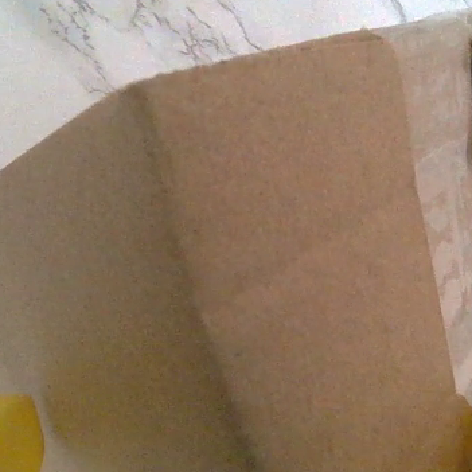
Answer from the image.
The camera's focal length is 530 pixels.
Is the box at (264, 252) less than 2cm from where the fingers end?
nope
